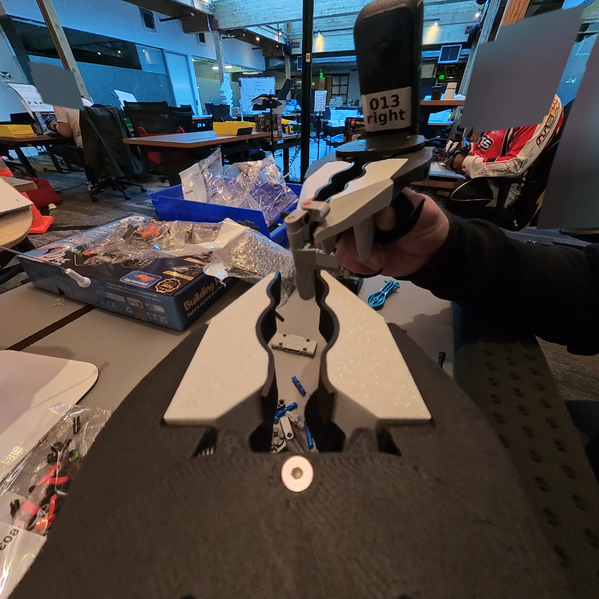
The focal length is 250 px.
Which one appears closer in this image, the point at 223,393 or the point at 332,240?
the point at 223,393

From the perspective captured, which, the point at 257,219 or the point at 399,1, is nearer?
the point at 399,1

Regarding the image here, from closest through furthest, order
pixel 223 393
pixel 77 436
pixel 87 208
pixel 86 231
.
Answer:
pixel 223 393, pixel 77 436, pixel 86 231, pixel 87 208

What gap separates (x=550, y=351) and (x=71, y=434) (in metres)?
1.77

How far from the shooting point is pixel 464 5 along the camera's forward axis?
4.87 metres

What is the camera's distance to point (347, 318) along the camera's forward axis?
97 mm

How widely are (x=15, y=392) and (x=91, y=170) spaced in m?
4.11

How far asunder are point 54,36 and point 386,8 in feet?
23.86

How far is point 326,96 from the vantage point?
4.71 meters

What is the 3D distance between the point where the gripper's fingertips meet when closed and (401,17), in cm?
17.9

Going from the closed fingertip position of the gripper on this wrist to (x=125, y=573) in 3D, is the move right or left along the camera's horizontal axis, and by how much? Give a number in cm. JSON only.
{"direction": "left", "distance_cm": 2.6}

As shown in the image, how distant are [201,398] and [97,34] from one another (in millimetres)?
8191

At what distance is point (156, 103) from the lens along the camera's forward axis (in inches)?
106.13

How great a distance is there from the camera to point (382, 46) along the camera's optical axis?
177 millimetres

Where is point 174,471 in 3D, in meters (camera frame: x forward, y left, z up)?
(0.050, 0.025, -0.034)

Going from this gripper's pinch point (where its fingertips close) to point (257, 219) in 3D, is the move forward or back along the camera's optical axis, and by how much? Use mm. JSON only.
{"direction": "forward", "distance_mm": 313}

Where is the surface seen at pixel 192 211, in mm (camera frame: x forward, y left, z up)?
(512, 217, 179)

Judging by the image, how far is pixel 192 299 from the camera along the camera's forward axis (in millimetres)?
345

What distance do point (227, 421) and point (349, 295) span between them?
6.9cm

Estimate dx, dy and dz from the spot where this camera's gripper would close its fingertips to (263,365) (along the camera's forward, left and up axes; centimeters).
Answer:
(-7.5, 1.1, -3.6)

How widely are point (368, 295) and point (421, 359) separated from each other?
35.3 centimetres

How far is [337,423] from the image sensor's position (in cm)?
7.5

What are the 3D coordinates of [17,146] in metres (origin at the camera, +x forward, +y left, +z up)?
(2.884, 3.238, 1.760)

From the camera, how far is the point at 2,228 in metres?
0.22

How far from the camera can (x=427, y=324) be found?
0.36 m

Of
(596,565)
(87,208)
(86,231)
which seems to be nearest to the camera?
(596,565)
